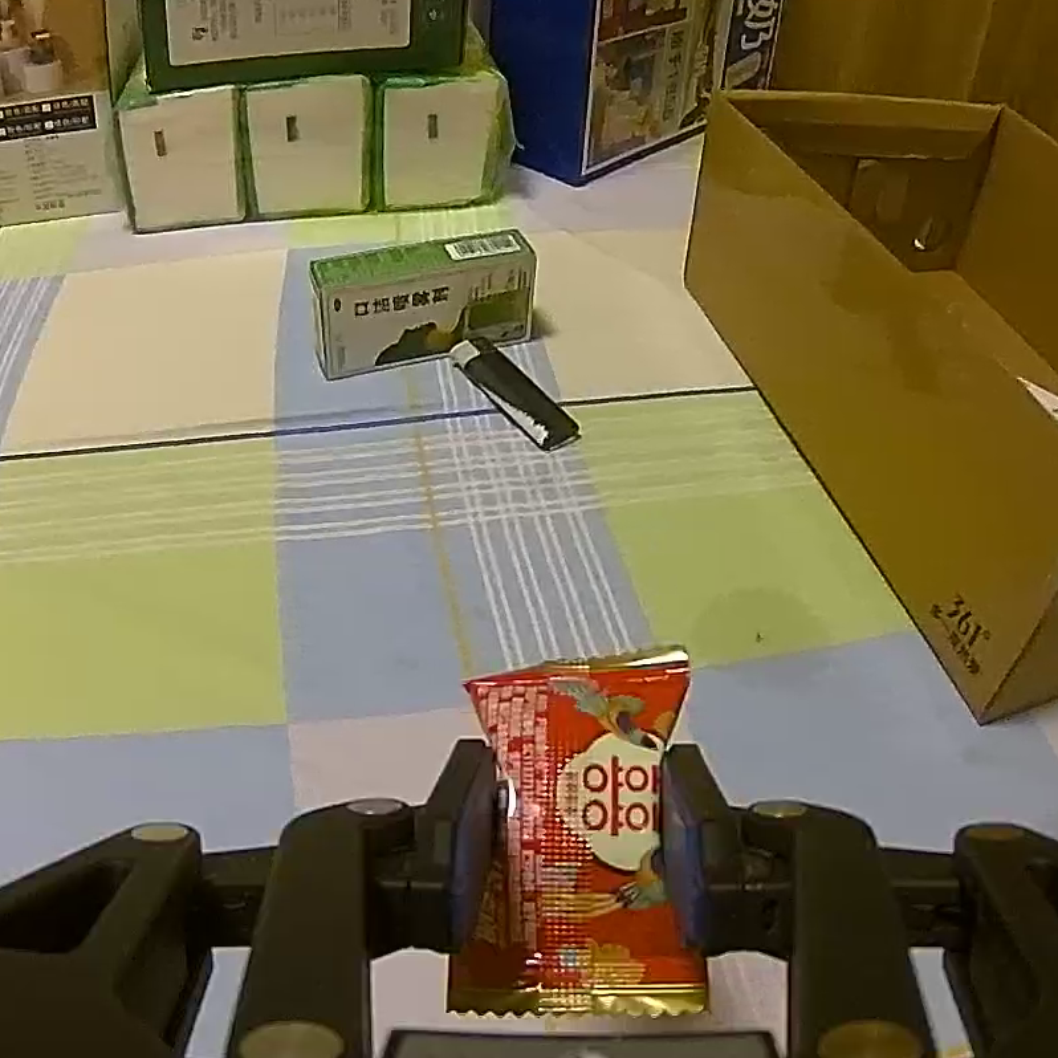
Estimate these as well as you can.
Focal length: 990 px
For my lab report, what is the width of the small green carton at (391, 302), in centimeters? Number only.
6.1

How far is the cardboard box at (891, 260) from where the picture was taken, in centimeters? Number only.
38.4

